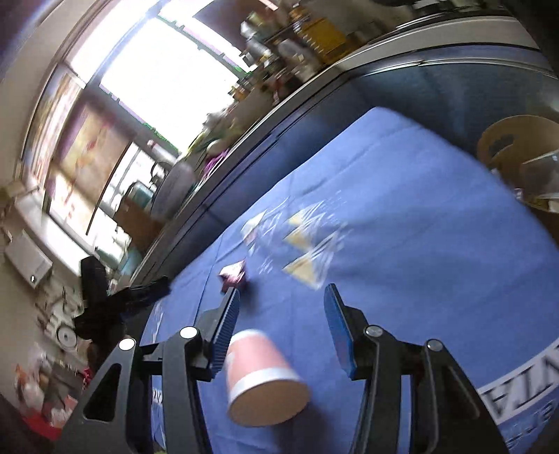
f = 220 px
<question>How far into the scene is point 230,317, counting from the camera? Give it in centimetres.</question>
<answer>10.1 centimetres, roughly.</answer>
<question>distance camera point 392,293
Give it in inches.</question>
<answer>It's about 6.6 inches away.</answer>
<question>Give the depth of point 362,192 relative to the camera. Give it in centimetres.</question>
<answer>Close to 26.0 centimetres.</answer>
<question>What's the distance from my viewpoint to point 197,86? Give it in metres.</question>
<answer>Its depth is about 1.057 metres.</answer>
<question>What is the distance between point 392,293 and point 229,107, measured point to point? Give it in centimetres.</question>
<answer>Estimated: 132.1 centimetres.</answer>
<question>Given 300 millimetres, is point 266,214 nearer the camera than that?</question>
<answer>No</answer>
